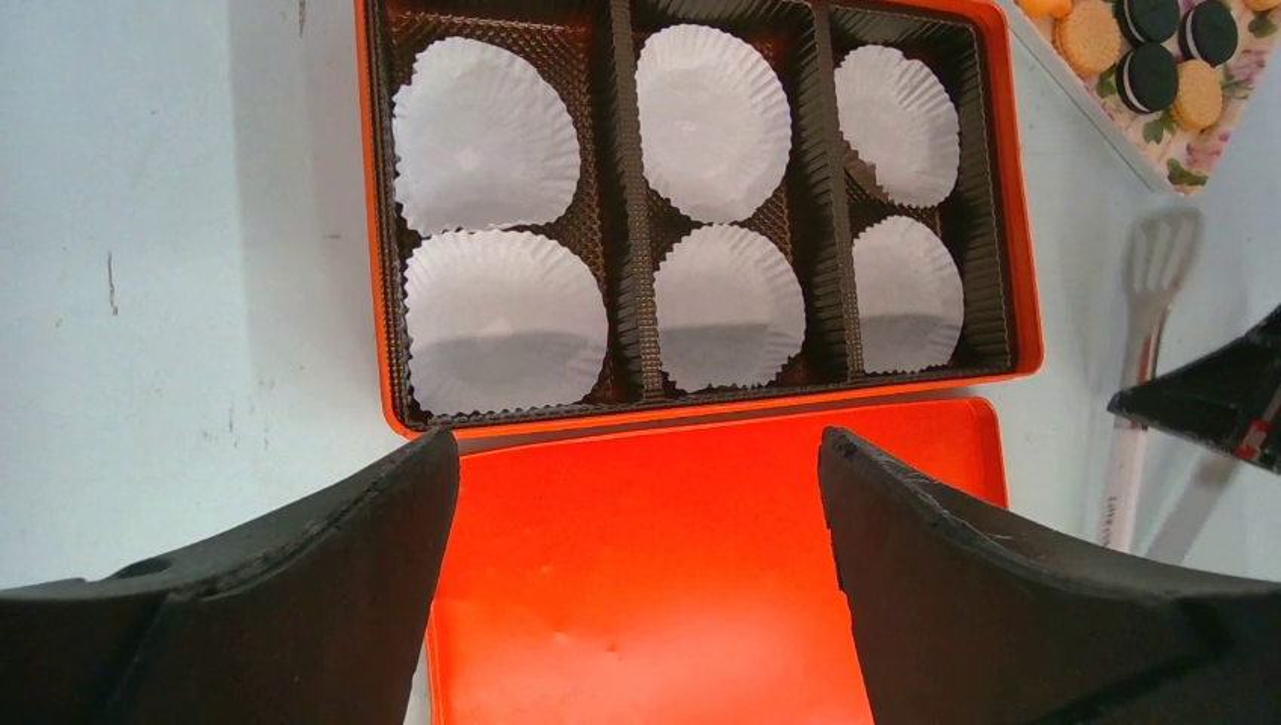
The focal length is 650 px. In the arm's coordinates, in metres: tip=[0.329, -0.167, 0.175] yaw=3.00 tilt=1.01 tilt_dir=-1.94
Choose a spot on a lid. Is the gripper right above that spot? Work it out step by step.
Lid: at (638, 604)
Spot straight below the gripper: (546, 434)
Gap right in the image ≈ 0.054 m
Gap up in the image ≈ -0.084 m
Image right, in the arm's axes = (cos(yaw), sin(yaw)) = (cos(3.00), sin(3.00)) = (-0.990, 0.141)
Image up, in the arm's axes = (-sin(yaw), cos(yaw)) = (-0.141, -0.990)
Move = gap right × image right + gap up × image up = 0.054 × (-0.990, 0.141) + (-0.084) × (-0.141, -0.990) = (-0.042, 0.091) m
Target = tip + move = (0.329, -0.167) + (-0.042, 0.091) = (0.287, -0.076) m
Length of the move = √((-0.042)² + 0.091²) = 0.100 m
Lined up (within 0.02 m)? 0.100 ≥ 0.02, so no
